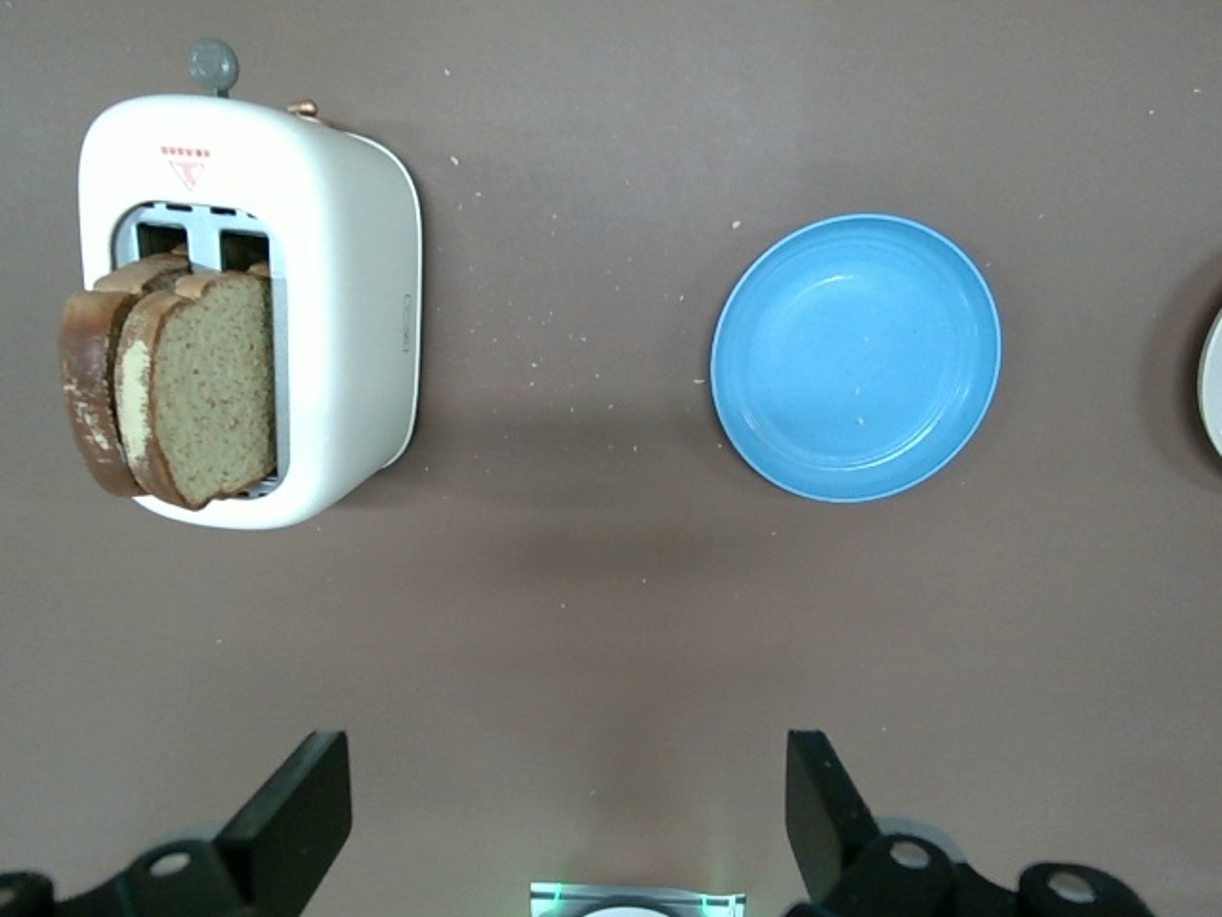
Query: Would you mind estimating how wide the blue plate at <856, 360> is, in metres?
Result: about 0.199 m
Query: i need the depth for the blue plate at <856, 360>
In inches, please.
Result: about 20.6 in
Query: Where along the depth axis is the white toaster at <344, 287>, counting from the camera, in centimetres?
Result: about 38.5 cm
